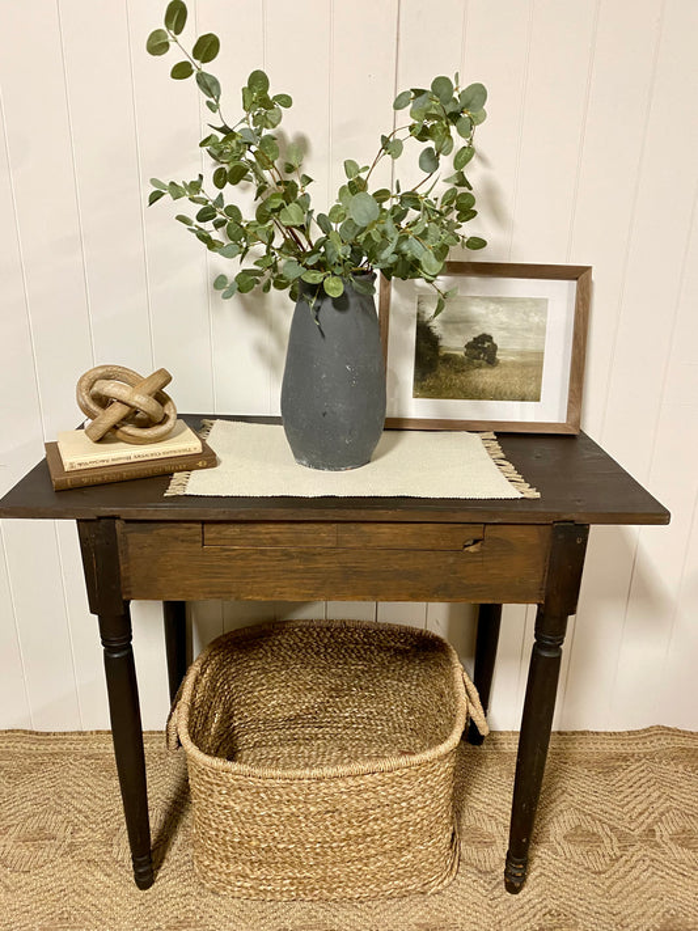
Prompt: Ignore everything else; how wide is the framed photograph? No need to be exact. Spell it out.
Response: one foot

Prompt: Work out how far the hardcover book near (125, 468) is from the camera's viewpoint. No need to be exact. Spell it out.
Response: five feet

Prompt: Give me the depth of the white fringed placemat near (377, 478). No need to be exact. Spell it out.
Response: five feet

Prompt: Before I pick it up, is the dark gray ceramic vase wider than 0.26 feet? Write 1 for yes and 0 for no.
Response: 1

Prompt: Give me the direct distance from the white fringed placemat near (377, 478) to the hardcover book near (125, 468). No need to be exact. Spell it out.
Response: one foot

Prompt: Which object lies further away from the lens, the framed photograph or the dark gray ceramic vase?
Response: the framed photograph

